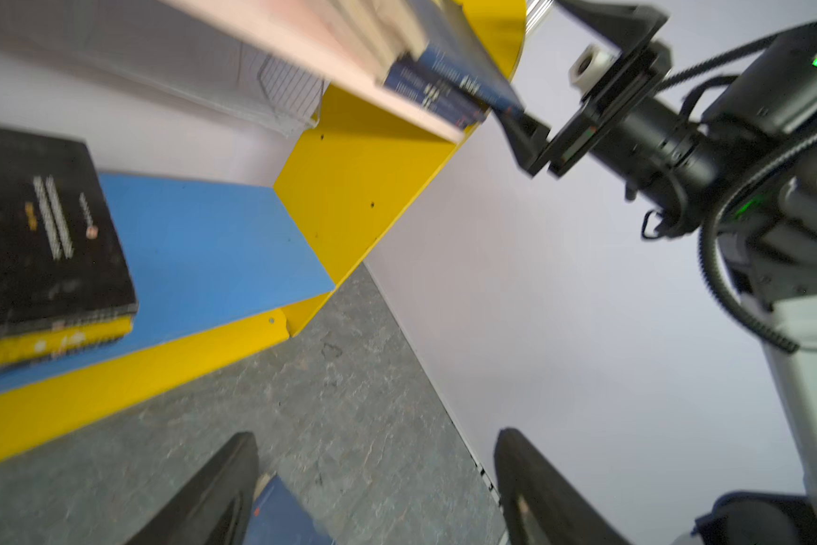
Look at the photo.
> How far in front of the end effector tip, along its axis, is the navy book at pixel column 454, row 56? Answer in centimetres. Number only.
19
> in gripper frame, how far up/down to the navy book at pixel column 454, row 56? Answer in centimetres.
up 11
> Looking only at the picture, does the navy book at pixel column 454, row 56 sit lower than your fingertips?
no
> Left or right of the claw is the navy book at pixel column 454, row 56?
right
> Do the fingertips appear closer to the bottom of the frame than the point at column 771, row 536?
no
